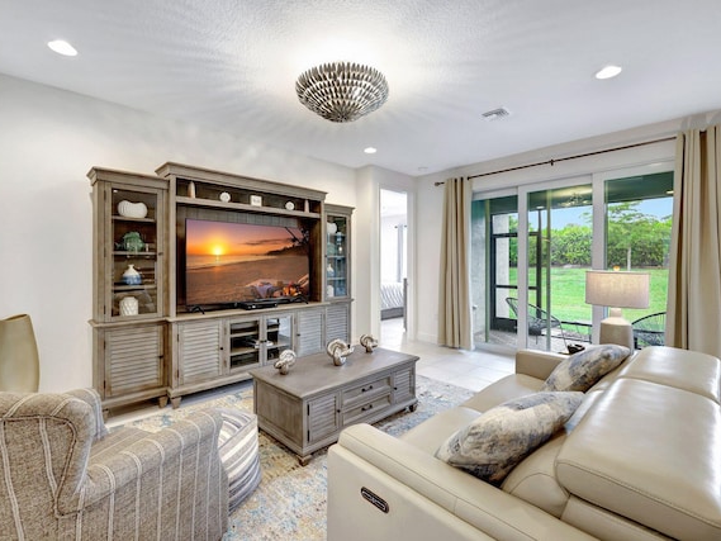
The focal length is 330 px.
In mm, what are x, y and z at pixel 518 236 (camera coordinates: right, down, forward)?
(2131, -464, 4613)

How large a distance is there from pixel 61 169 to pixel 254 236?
1.72 meters

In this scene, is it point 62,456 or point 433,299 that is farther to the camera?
point 433,299

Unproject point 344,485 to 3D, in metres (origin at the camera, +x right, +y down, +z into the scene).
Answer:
(-0.06, 0.79, 1.22)

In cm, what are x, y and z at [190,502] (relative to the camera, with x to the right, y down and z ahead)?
(-68, 93, 131)

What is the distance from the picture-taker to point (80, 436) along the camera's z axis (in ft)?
2.98

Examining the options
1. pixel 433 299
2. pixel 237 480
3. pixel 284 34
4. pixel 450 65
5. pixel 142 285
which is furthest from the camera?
pixel 433 299

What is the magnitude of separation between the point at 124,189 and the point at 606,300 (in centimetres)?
406

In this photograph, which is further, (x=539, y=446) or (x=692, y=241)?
(x=692, y=241)

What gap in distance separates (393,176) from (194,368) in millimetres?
3841

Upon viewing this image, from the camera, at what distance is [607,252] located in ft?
12.9

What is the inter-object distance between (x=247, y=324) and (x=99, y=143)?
6.94 feet

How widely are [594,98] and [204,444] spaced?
12.6ft

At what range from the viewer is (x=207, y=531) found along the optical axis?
1398 mm

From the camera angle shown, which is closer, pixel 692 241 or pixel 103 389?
pixel 103 389

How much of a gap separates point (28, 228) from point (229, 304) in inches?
67.4

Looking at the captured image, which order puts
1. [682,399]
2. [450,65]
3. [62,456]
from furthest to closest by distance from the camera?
[450,65] > [682,399] > [62,456]

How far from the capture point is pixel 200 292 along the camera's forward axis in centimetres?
327

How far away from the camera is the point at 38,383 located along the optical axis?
2429 mm

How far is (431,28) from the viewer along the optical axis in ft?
6.75

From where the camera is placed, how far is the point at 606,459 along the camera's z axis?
2.65ft

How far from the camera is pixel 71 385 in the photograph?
2739mm

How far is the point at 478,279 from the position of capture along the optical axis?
5.08 m
